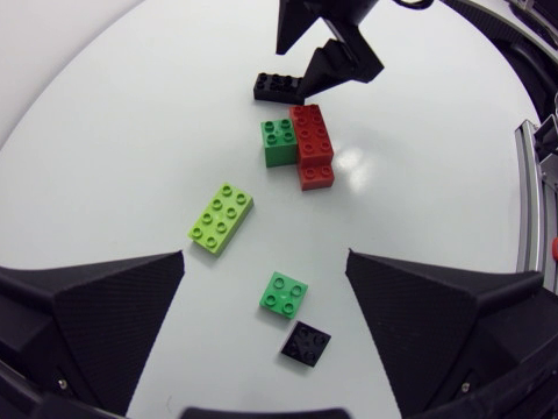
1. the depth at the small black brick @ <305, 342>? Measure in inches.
7.8 inches
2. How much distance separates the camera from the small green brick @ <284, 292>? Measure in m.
0.213 metres
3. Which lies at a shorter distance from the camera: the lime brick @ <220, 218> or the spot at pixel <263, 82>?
the lime brick @ <220, 218>
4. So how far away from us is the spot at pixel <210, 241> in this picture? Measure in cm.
22.7 centimetres
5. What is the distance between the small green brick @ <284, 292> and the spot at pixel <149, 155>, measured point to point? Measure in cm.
21.7 centimetres
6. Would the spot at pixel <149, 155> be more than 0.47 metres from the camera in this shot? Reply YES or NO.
NO
